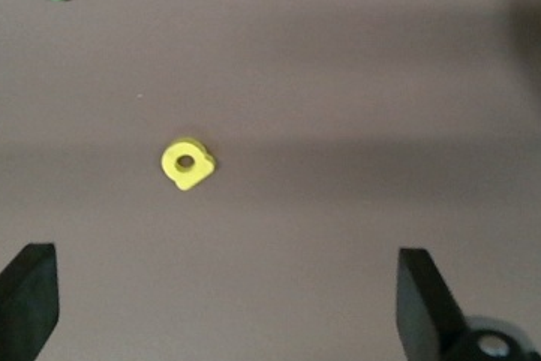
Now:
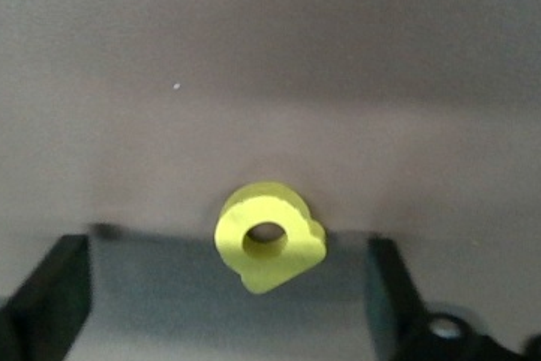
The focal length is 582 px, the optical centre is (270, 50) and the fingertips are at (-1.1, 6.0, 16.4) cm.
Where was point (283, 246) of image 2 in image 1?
[194, 166]
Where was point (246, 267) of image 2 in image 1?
[177, 177]
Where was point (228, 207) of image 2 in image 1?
[167, 149]
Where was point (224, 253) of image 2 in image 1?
[166, 171]
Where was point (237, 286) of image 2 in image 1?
[174, 186]
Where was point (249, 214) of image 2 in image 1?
[176, 152]
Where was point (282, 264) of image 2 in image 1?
[194, 174]
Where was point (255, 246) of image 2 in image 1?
[180, 167]
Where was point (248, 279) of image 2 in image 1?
[178, 183]
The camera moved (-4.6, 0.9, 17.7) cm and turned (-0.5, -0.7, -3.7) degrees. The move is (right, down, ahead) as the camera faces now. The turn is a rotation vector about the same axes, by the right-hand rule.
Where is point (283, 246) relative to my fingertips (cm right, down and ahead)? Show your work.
Same point in image 1: (194, 166)
Lens distortion: small
Without the rotation = (194, 166) rotated by (0.5, 0.7, 3.7) degrees = (194, 156)
Disparity in y = 156 − 246 = -90 px
Pixels from centre = 156 − 50 = 106 px
Depth = (focal length × move down − pixels from centre × move ahead) / disparity = (582 × 0.9 − 106 × 17.7) / (-90) = (523.8 − 1876.2) / (-90) = -1352.4 / (-90) = 15.0 cm
Right of the camera = (x − centre x) × depth / focal length = (283 − 270) × 15.0 / 582 = 0.3 cm
Down from the camera = (y − centre y) × depth / focal length = (246 − 50) × 15.0 / 582 = 5.1 cm
Offset = (right, down, depth) − fingertips = (0.3, 5.1, 15.0) − (-1.1, 6.0, 16.4) = (1.4, -0.9, -1.4) cm
Between the fingers? yes
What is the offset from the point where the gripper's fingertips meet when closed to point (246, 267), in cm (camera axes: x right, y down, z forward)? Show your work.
Same point in image 1: (177, 177)
Lens distortion: small
Without the rotation = (177, 177) rotated by (0.5, 0.7, 3.7) degrees = (177, 165)
Disparity in y = 165 − 267 = -102 px
Pixels from centre = 165 − 50 = 115 px
Depth = (focal length × move down − pixels from centre × move ahead) / disparity = (582 × 0.9 − 115 × 17.7) / (-102) = (523.8 − 2035.5) / (-102) = -1511.7 / (-102) = 14.8 cm
Right of the camera = (x − centre x) × depth / focal length = (246 − 270) × 14.8 / 582 = -0.6 cm
Down from the camera = (y − centre y) × depth / focal length = (267 − 50) × 14.8 / 582 = 5.5 cm
Offset = (right, down, depth) − fingertips = (-0.6, 5.5, 14.8) − (-1.1, 6.0, 16.4) = (0.5, -0.5, -1.6) cm
Between the fingers? yes
